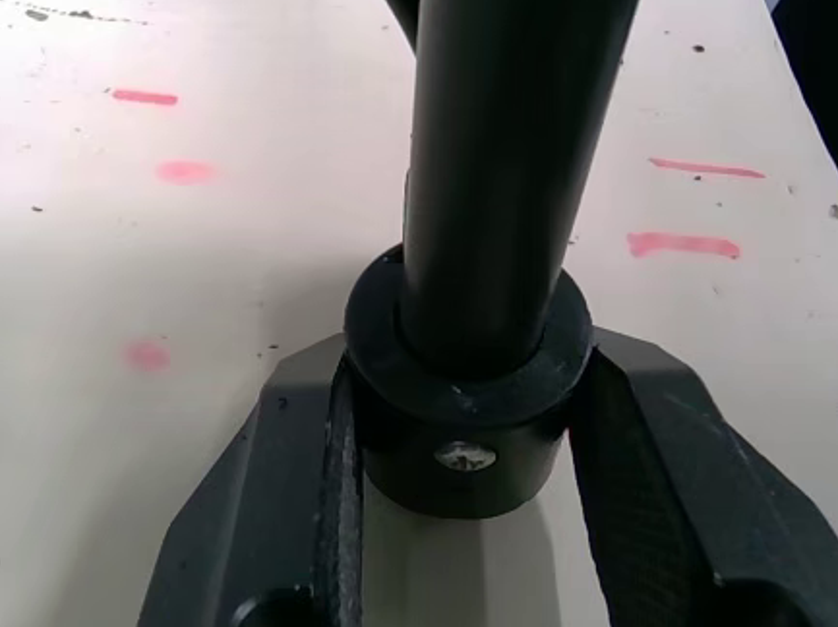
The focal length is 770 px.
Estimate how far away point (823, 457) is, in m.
0.115
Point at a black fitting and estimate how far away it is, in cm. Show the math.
Location: (457, 447)
Opposite edges: (355, 372), (565, 404)
Size in the image = sqrt((565 - 355)^2 + (404 - 372)^2) = 212 px
Real size: about 2.2 cm
Distance = focal length * real size / size in the image = 770 * 2.2 / 212 = 8.0 cm
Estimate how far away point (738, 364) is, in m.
0.123
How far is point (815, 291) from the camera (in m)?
0.134
